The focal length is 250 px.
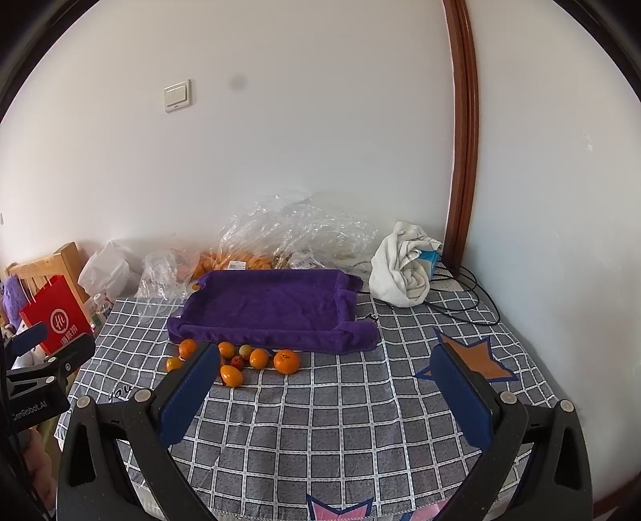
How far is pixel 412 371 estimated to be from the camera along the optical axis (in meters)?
0.366

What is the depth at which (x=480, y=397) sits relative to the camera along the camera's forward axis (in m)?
0.066

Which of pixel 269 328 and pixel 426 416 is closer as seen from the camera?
pixel 426 416

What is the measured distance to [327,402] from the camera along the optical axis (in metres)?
0.334

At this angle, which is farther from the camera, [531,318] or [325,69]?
[325,69]

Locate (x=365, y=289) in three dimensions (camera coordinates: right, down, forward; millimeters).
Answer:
(93, 39, 569)

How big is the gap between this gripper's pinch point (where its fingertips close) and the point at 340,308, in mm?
348

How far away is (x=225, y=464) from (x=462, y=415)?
0.317m

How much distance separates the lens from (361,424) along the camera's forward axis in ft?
0.962

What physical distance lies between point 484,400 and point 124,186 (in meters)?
0.944

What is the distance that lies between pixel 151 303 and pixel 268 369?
37.7cm

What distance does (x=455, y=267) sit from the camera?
700 millimetres

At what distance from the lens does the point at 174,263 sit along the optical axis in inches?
22.53

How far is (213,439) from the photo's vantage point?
26.6cm

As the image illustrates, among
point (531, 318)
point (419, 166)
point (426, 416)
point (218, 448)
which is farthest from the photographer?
point (419, 166)

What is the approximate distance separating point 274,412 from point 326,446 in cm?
9.2

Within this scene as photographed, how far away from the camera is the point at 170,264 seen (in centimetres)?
56.7

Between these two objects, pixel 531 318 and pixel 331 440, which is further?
pixel 531 318

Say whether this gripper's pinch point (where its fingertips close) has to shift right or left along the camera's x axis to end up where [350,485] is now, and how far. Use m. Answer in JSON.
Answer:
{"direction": "right", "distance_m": 0.029}

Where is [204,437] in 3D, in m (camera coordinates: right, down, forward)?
(-0.173, 0.236, 0.266)

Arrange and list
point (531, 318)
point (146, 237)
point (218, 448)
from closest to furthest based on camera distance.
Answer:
point (218, 448) < point (531, 318) < point (146, 237)

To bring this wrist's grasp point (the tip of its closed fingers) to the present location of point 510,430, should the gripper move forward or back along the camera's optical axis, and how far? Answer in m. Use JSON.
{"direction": "back", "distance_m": 0.082}

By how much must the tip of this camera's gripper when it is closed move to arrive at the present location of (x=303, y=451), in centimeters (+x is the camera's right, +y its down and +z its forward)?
(-3.1, 19.7, 13.4)

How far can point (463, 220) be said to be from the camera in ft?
2.132

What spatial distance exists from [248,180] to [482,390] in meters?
0.680

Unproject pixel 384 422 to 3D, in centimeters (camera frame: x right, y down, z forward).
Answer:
(8.1, 20.7, 29.0)

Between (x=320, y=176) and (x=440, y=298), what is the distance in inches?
17.14
